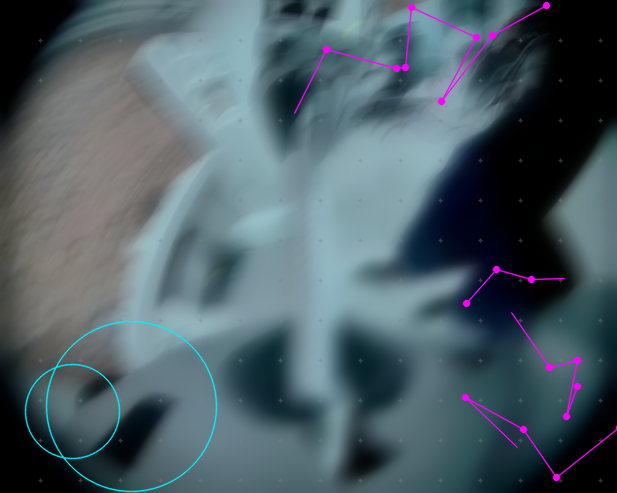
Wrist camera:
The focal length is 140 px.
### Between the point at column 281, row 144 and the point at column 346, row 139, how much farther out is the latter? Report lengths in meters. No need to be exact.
1.34 m

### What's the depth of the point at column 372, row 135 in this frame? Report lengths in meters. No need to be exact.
1.39 m

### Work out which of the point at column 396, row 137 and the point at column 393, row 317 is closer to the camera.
the point at column 393, row 317

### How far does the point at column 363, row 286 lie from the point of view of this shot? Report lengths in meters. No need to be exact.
0.81 m

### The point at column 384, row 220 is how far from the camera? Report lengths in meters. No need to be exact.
0.93 m

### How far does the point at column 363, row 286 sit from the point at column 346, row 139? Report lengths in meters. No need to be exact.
1.65 m

